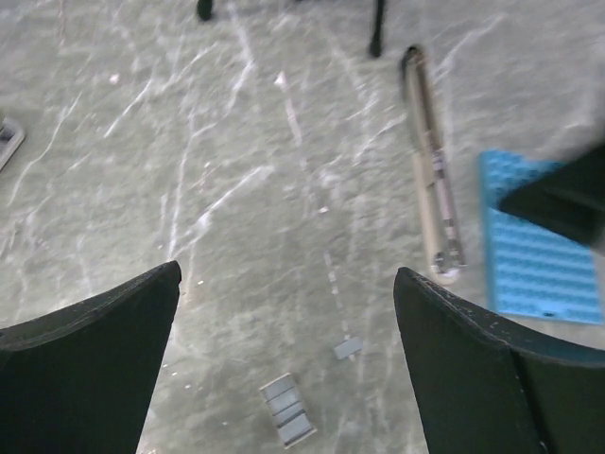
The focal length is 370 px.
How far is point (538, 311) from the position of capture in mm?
382

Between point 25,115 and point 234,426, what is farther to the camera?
point 25,115

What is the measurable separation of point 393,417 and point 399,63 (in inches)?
16.06

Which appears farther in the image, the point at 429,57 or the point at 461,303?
the point at 429,57

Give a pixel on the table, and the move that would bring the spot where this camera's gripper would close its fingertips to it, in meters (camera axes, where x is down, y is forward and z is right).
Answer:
(284, 274), offset (0.026, 0.210, -0.011)

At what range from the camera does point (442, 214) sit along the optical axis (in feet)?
1.267

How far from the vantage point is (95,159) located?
35.5 cm

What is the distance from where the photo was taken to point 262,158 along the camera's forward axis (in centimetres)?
39.1

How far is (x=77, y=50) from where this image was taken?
1.263ft

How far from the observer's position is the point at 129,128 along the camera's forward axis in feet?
1.218

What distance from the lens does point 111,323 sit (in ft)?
0.314

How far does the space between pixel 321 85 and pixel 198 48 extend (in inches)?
5.73

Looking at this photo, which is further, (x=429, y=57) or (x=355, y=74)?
(x=429, y=57)

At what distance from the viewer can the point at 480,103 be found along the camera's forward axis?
0.477 meters

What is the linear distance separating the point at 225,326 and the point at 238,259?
6.3 cm

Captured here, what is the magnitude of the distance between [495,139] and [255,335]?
1.239ft

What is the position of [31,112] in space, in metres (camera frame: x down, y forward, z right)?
(-0.114, 0.356, -0.263)

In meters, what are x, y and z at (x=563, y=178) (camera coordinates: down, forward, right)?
(-0.032, 0.232, 0.166)
